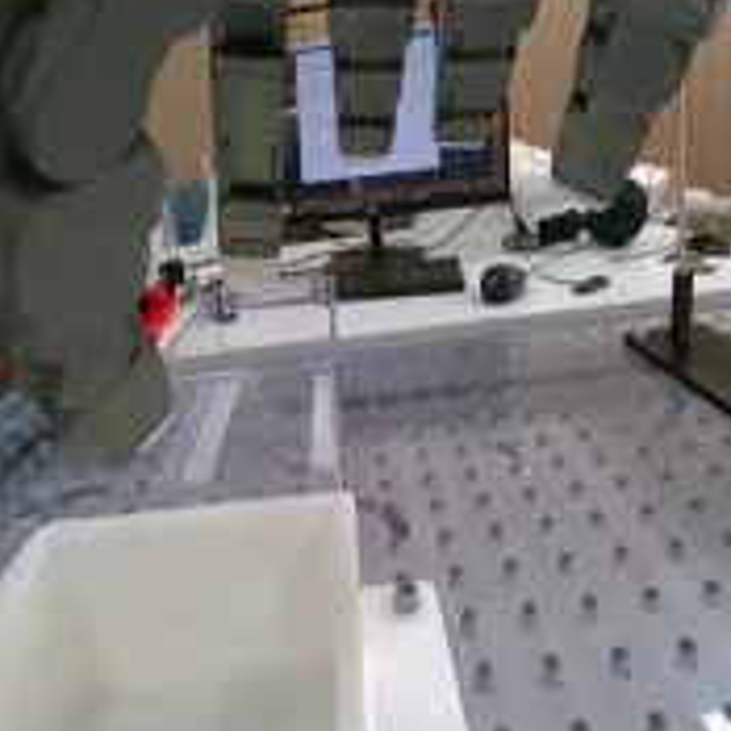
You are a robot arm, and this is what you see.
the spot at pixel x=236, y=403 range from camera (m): 0.418
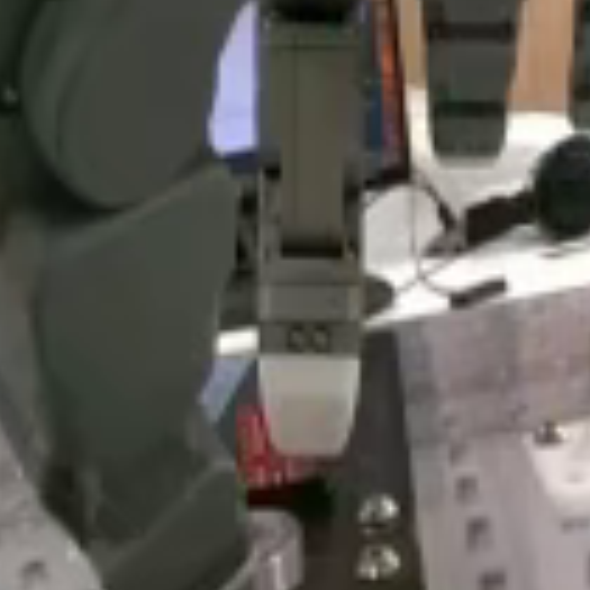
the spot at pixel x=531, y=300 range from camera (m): 0.399
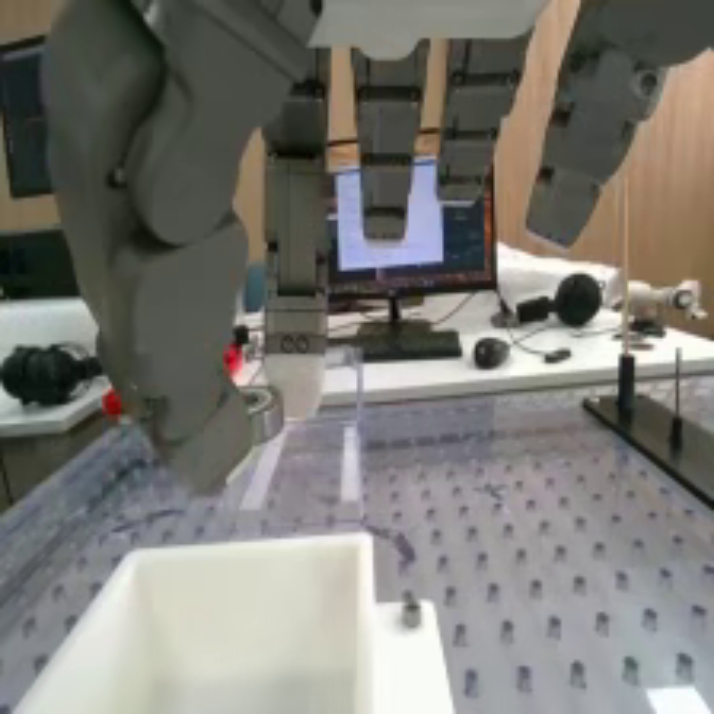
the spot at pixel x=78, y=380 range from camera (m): 0.887
